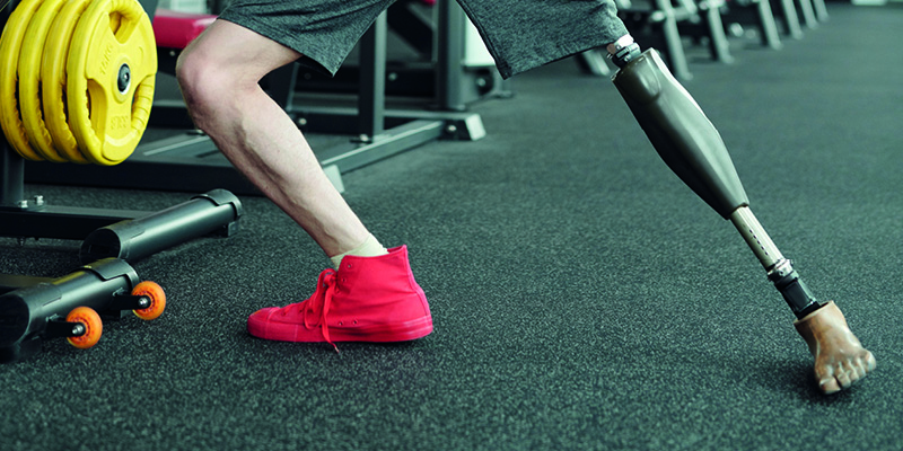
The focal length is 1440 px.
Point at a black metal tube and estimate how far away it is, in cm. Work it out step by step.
Location: (163, 228)
Opposite edges: (79, 254), (240, 204)
Apparent span = √((240 − 79)² + (254 − 204)²) = 169 px
True span ≈ 30.0 cm
Distance = focal length × true span ÷ apparent span = 1440 × 30.0 ÷ 169 = 255.6 cm
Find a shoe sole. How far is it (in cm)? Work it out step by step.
Location: (342, 333)
Opposite edges: (247, 330), (430, 330)
Apparent span = 430 − 247 = 183 px
True span ≈ 27.5 cm
Distance = focal length × true span ÷ apparent span = 1440 × 27.5 ÷ 183 = 216.4 cm
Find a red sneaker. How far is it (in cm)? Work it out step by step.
Location: (353, 304)
Opposite edges: (247, 327), (421, 291)
Apparent span = √((421 − 247)² + (327 − 291)²) = 178 px
True span ≈ 26.5 cm
Distance = focal length × true span ÷ apparent span = 1440 × 26.5 ÷ 178 = 214.4 cm
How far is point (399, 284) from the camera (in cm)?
214.2
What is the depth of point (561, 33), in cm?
201.2
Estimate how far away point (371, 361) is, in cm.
210.8
